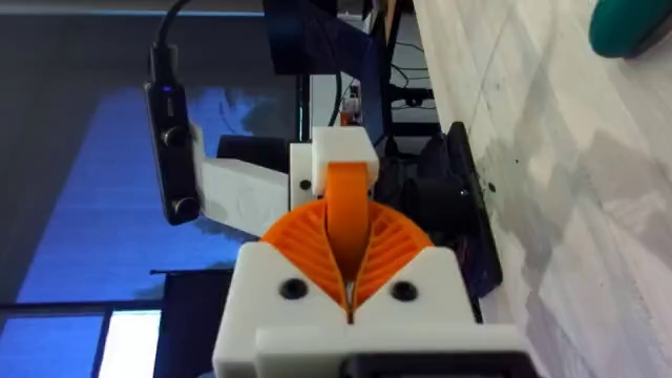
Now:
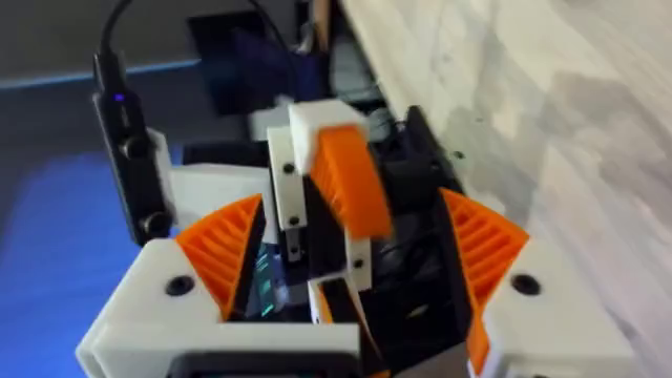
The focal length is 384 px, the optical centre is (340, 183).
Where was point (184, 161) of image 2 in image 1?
[217, 154]
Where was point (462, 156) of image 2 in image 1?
[493, 190]
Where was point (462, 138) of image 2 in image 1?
[497, 171]
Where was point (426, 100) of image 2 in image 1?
[471, 120]
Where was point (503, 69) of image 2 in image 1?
[548, 116]
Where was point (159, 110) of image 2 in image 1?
[221, 61]
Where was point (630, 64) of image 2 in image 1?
[670, 157]
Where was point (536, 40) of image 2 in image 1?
[585, 99]
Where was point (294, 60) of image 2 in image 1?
[354, 40]
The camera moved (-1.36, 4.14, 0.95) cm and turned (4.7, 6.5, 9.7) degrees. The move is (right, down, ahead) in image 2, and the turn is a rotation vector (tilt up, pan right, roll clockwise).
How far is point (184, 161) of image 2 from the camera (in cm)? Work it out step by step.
Match in image 1: (217, 154)
Lens distortion: small
With the camera's turn undone = (217, 154) rotated by (-4.7, -6.5, -9.7) degrees = (167, 211)
Disparity in y = 211 - 161 = 50 px
Pixels from centre = 211 - 183 = 28 px
Depth = (focal length * move down - pixels from centre * move ahead) / disparity = (384 * 4.14 - 28 * 0.95) / 50 = (1589.76 - 26.6) / 50 = 1563.16 / 50 = 31.3 cm
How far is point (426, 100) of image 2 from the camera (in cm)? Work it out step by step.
Match in image 1: (471, 120)
Lens distortion: small
With the camera's turn undone = (471, 120) rotated by (-4.7, -6.5, -9.7) degrees = (414, 137)
Disparity in y = 137 - 100 = 37 px
Pixels from centre = 137 - 183 = -46 px
Depth = (focal length * move down - pixels from centre * move ahead) / disparity = (384 * 4.14 - (-46) * 0.95) / 37 = (1589.76 - (-43.7)) / 37 = 1633.46 / 37 = 44.1 cm
